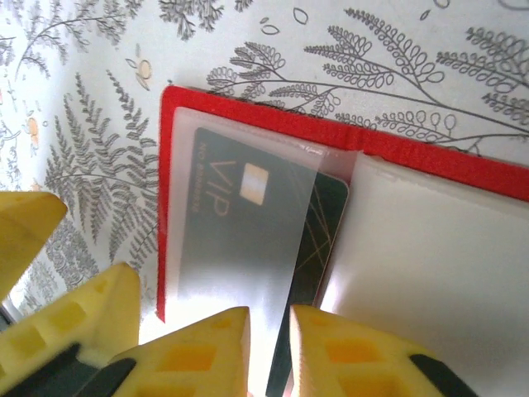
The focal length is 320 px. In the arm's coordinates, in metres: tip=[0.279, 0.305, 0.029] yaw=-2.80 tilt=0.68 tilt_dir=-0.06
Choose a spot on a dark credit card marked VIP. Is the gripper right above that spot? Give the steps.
Dark credit card marked VIP: pixel (248, 215)
Where the gripper would land: (289, 307)
Error right in the image ≈ -0.015 m
Error up in the image ≈ 0.027 m
Image right, in the arm's axes = (cos(yaw), sin(yaw)) = (cos(-2.80), sin(-2.80)) = (-0.942, -0.335)
Image up, in the arm's axes = (-sin(yaw), cos(yaw)) = (0.335, -0.942)
Move = error right · image right + error up · image up = -0.015 · (-0.942, -0.335) + 0.027 · (0.335, -0.942) = (0.023, -0.020) m
New position = tip + move = (0.279, 0.305) + (0.023, -0.020) = (0.302, 0.285) m
Length of the move = √(0.023² + (-0.020)²) = 0.030 m
Lined up (within 0.02 m)? 0.030 ≥ 0.02, so no
